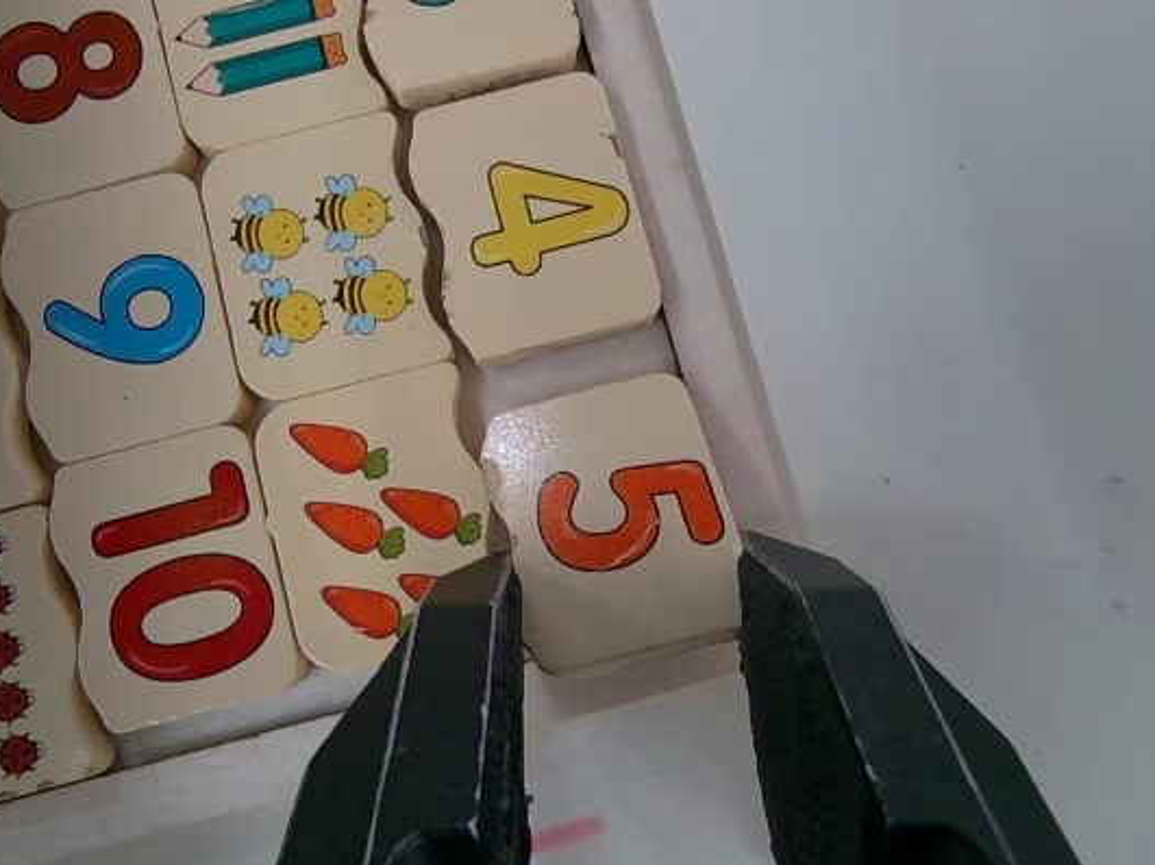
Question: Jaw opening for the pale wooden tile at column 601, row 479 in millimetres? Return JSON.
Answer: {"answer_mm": 25}

